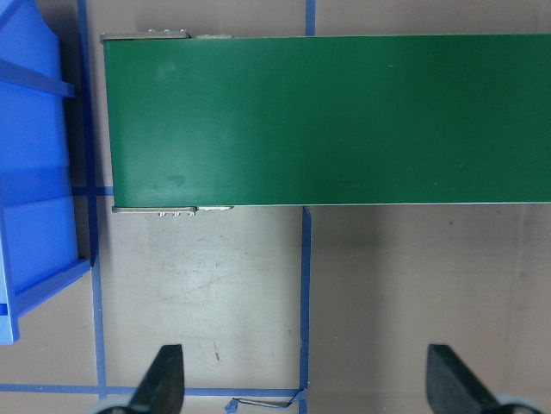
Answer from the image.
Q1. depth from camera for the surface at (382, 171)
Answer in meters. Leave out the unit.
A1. 0.371

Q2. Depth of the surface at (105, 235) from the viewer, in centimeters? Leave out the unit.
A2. 45.3

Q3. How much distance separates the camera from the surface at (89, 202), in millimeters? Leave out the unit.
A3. 448

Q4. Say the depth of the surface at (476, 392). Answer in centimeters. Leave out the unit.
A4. 11.2

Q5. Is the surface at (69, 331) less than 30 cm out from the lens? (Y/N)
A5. N

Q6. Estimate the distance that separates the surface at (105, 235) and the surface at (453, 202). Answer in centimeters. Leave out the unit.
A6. 37.0

